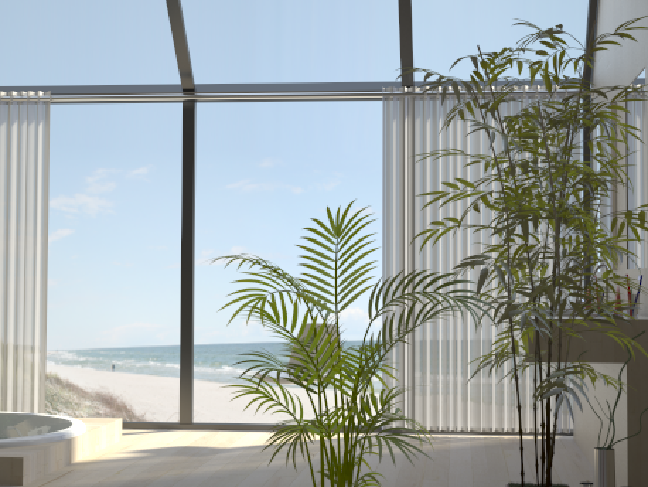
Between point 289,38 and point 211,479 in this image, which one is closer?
point 211,479

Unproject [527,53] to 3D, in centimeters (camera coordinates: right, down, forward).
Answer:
(287, -270, 1766)

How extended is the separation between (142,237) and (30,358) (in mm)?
10102

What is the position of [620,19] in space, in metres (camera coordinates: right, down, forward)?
(1.47, -1.11, 6.18)

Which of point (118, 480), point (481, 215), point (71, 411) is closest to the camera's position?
point (118, 480)

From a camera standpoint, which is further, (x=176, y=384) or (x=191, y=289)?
(x=176, y=384)

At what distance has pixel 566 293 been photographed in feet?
24.4

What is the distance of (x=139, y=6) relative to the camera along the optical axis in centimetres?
1794

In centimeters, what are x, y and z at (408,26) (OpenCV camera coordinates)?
(50, -129, 739)

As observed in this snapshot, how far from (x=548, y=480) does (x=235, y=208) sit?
564 inches

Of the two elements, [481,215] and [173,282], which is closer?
[481,215]

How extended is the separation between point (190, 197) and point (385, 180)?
123 centimetres

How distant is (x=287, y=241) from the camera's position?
18.1 metres

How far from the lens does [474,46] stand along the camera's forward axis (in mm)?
17853

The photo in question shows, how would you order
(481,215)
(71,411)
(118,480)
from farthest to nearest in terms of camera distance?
(71,411) → (481,215) → (118,480)

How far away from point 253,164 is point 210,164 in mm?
631

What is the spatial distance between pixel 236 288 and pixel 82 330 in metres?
2.25

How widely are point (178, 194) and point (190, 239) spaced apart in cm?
1025

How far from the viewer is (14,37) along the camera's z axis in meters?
17.3

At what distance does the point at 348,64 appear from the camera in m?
18.1

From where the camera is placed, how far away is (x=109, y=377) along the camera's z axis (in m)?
17.7

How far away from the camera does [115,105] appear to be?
17.8m

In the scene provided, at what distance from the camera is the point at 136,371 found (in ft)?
58.3
